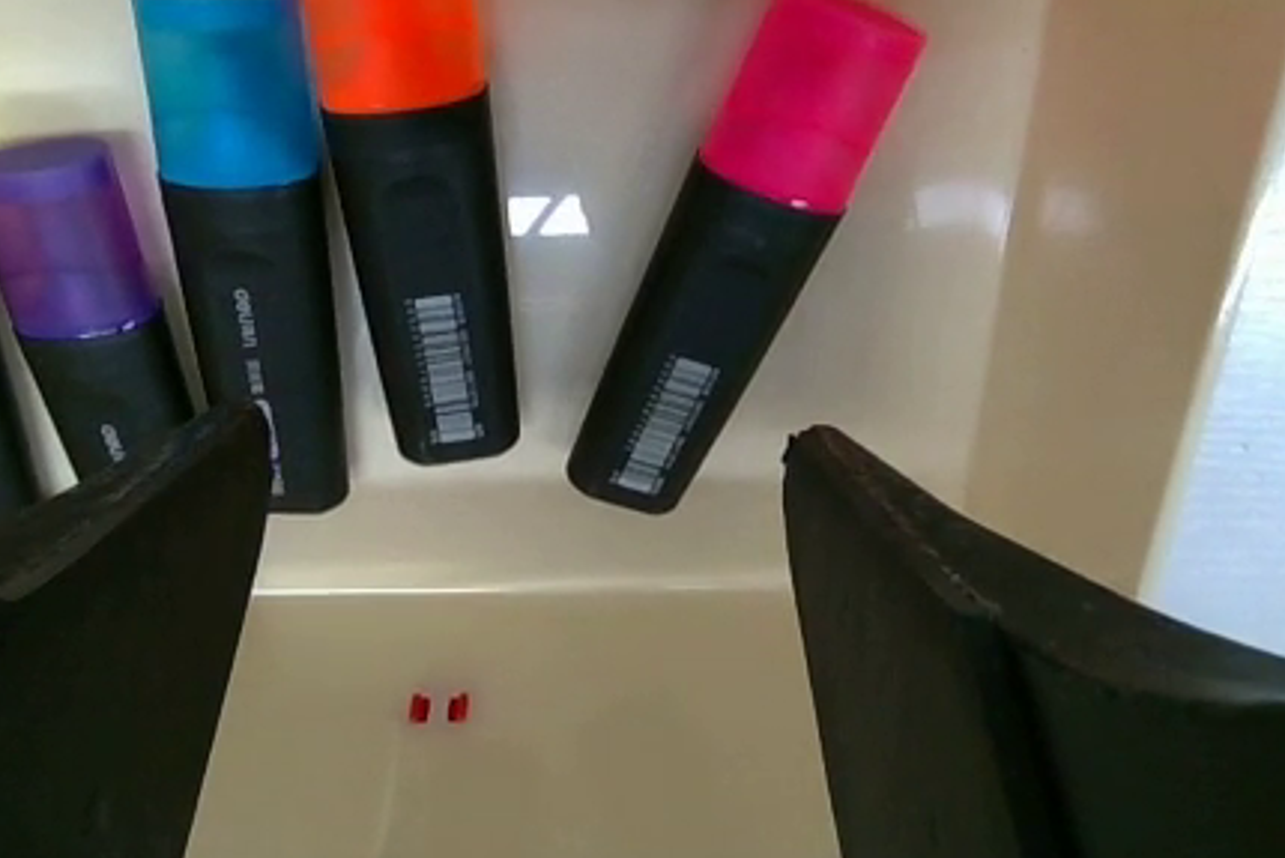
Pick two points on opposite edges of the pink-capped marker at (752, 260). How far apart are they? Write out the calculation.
Physical span ≈ 2.5 cm
Opposite edges: (671, 220), (803, 285)
Apparent span = sqrt((803 - 671)^2 + (285 - 220)^2) = 147 px
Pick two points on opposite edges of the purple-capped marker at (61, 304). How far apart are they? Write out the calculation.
Physical span ≈ 2.4 cm
Opposite edges: (14, 320), (147, 276)
Apparent span = sqrt((147 - 14)^2 + (320 - 276)^2) = 140 px
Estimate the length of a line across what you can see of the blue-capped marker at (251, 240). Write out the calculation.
Physical span ≈ 2.6 cm
Opposite edges: (177, 252), (325, 229)
Apparent span = sqrt((325 - 177)^2 + (252 - 229)^2) = 150 px
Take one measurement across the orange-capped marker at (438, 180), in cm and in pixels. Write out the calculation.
Physical span ≈ 2.6 cm
Opposite edges: (340, 195), (494, 172)
Apparent span = sqrt((494 - 340)^2 + (195 - 172)^2) = 156 px
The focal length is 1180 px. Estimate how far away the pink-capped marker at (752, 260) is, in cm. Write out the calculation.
Depth = focal length * physical span / apparent span = 1180 * 2.5 / 147 = 20.1 cm
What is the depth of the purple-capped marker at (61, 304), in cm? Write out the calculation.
Depth = focal length * physical span / apparent span = 1180 * 2.4 / 140 = 20.2 cm
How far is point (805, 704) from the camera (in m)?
0.23
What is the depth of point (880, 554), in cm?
10.4
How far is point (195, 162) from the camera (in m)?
0.19
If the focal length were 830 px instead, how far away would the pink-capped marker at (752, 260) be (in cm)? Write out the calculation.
Depth = focal length * physical span / apparent span = 830 * 2.5 / 147 = 14.1 cm
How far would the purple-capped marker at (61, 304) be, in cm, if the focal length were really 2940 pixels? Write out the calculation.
Depth = focal length * physical span / apparent span = 2940 * 2.4 / 140 = 50.4 cm
